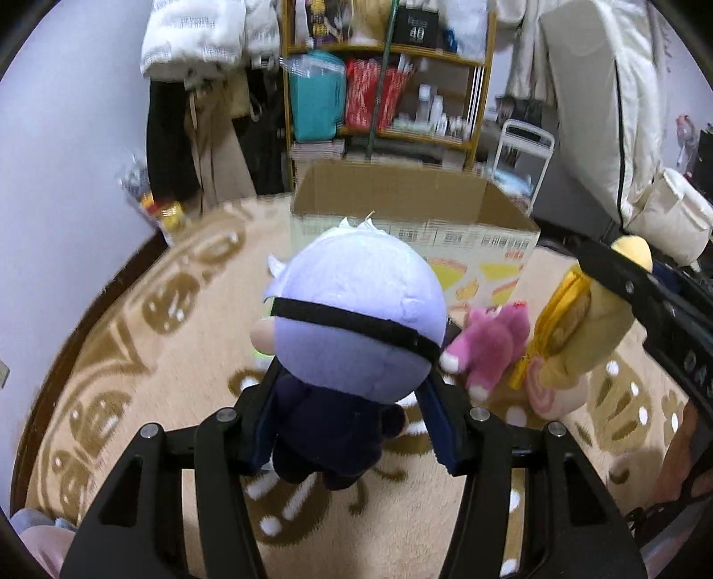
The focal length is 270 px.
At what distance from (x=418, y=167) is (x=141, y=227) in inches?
45.30

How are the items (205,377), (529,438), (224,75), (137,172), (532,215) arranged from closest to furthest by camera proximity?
(529,438)
(205,377)
(224,75)
(137,172)
(532,215)

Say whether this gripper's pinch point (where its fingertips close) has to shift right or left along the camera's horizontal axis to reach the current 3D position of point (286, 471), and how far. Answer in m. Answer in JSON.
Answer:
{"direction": "left", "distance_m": 0.025}

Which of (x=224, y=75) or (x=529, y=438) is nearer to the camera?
(x=529, y=438)

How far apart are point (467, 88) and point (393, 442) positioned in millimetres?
1233

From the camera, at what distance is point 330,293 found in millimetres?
84

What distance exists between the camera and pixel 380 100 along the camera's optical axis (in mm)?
710

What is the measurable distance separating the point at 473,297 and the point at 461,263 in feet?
0.186

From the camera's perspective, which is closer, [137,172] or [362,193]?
[362,193]

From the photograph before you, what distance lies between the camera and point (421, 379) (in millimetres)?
90

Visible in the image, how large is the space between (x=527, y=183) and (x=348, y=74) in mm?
741

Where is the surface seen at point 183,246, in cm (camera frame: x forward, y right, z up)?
(40.2, -28.8, 7.4)

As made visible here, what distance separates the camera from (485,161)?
0.898 m

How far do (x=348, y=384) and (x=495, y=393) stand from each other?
217mm

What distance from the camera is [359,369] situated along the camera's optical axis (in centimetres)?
8.1

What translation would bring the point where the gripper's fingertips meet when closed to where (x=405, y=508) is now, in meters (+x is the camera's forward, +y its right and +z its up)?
(0.033, 0.042, -0.138)

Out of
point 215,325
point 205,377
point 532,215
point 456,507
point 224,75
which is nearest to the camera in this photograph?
point 456,507

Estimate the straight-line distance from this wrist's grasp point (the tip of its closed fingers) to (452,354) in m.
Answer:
0.131

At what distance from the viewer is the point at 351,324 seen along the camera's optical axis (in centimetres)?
8.0

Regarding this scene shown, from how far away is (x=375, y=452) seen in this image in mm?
86

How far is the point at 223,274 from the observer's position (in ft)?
1.083

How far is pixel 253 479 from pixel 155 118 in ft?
3.283

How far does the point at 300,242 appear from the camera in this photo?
0.769 feet

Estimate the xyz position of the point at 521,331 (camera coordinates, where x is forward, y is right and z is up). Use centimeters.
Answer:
(23.7, 16.9, -4.1)

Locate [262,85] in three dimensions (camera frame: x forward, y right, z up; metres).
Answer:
(0.834, -0.363, 0.821)

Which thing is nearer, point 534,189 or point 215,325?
point 215,325

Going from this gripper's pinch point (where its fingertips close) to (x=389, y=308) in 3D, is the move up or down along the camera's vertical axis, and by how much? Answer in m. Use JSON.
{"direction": "up", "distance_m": 0.029}
